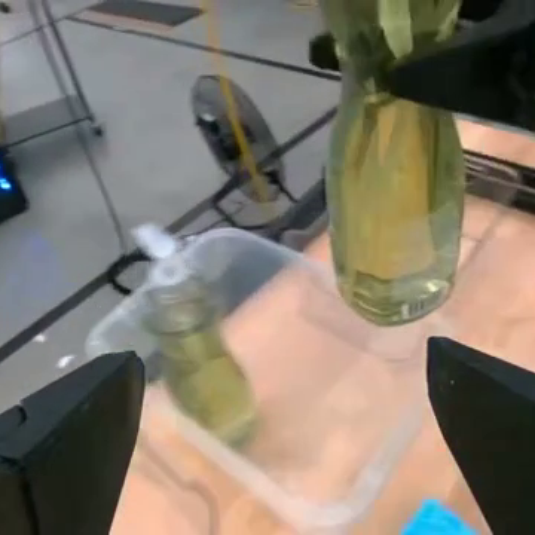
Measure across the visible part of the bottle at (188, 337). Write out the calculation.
Physical size ≈ 5.3 cm
Endpoints: (159, 348), (219, 326)
Apparent size = √((219 − 159)² + (348 − 326)²) = 64 px
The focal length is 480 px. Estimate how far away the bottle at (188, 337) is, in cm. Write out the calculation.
Depth = focal length × physical size / apparent size = 480 × 5.3 / 64 = 39.8 cm
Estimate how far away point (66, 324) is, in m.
1.864
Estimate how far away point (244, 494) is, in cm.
44.1
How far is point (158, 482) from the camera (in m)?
0.463
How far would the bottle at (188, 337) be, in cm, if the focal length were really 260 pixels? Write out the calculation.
Depth = focal length × physical size / apparent size = 260 × 5.3 / 64 = 21.5 cm
